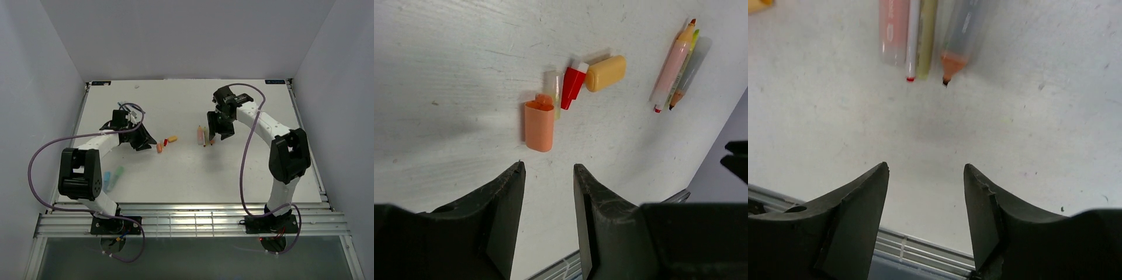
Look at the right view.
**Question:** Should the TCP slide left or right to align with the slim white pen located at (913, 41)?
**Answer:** left

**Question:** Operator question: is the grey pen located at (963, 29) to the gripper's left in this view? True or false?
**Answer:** false

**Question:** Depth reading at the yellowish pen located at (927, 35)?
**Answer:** 18.1 centimeters

